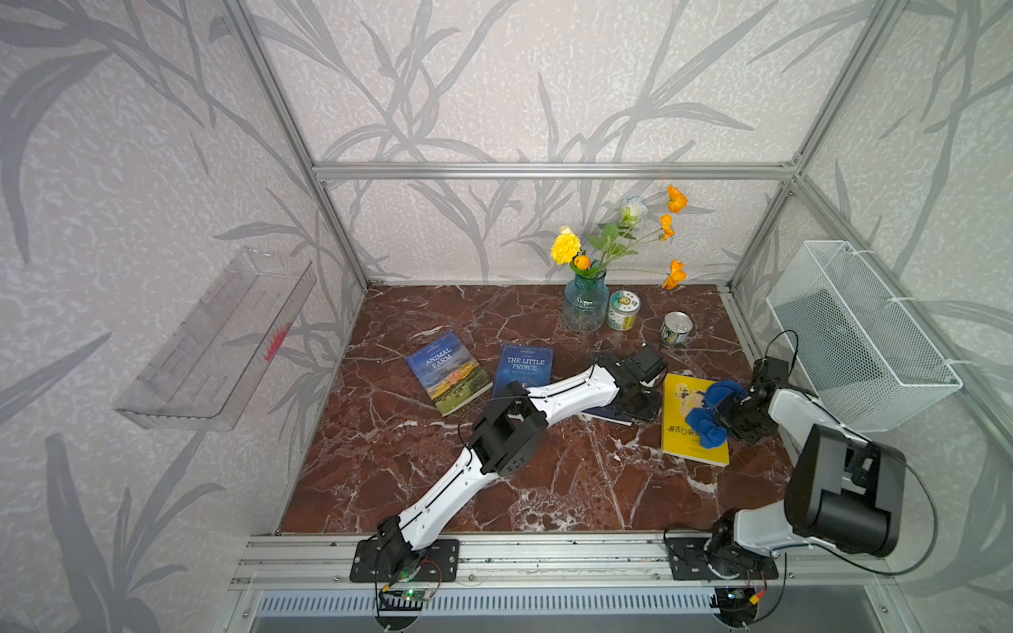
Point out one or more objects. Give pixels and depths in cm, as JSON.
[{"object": "blue landscape cover book", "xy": [446, 368], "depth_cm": 102.1}, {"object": "white wire mesh basket", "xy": [815, 300], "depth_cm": 94.6}, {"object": "glass vase with flowers", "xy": [586, 299], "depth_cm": 104.6}, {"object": "open silver tin can", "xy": [678, 326], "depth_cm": 105.8}, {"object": "green labelled tin can", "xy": [624, 305], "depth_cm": 106.7}]
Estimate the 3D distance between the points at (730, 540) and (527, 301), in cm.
76.9
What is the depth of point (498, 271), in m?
1.241
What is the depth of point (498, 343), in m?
1.093
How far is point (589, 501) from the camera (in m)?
0.823
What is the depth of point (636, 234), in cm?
103.6
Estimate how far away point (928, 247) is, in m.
0.673
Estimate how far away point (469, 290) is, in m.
1.222
